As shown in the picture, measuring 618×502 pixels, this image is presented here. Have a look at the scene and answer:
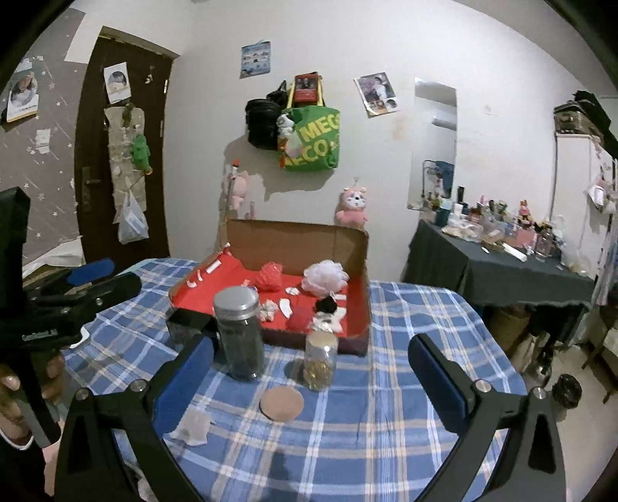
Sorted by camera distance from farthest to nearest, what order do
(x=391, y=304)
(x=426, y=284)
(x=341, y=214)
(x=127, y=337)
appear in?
(x=341, y=214) → (x=426, y=284) → (x=391, y=304) → (x=127, y=337)

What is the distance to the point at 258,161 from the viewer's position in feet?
4.436

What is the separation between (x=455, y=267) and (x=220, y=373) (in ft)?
2.965

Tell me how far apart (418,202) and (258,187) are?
3.318 feet

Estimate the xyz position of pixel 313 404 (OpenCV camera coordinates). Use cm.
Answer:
(0.5, 17.6, 27.0)

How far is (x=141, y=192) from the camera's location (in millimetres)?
1235

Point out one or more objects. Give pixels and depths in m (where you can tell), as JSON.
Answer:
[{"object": "metal lid", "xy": [236, 301], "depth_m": 0.266}, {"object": "red spiky ball", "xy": [270, 276], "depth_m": 0.500}, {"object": "black pom-pom", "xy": [327, 305], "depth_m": 0.447}, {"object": "red yarn ball", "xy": [300, 319], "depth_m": 0.388}, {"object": "cardboard box", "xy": [361, 270]}, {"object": "dark side table", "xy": [502, 267], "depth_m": 0.717}]

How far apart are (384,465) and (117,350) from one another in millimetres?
445

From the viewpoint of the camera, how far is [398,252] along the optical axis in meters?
1.457

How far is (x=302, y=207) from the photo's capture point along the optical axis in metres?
1.435

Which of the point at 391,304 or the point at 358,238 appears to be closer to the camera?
the point at 391,304

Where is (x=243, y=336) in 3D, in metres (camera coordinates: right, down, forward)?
(-0.078, 0.081, 0.266)

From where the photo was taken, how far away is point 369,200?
4.455 ft

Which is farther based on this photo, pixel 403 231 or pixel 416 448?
pixel 403 231

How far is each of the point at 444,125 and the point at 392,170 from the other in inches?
19.11

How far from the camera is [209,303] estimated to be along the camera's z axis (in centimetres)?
45.3

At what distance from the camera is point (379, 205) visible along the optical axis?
1.361 meters

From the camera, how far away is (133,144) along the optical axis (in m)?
1.024
